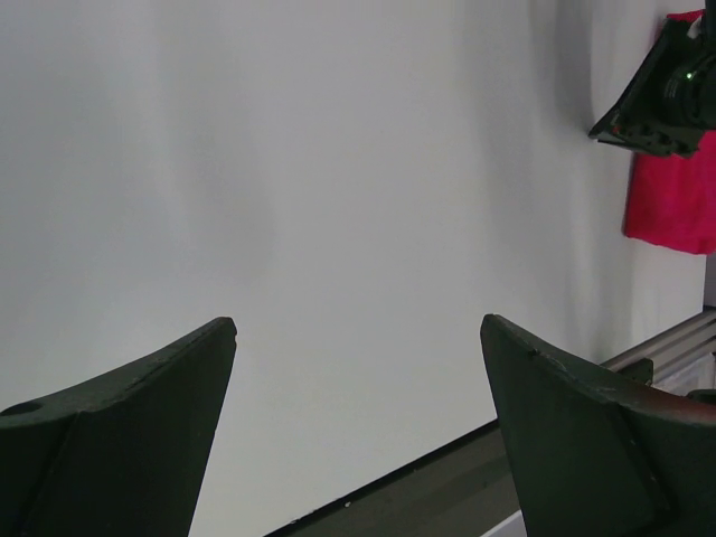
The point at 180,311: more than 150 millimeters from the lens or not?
yes
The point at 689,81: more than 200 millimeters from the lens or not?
yes
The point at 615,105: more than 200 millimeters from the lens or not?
yes
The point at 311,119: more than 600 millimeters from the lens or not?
no
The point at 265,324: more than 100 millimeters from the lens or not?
yes
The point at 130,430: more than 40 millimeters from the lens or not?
yes
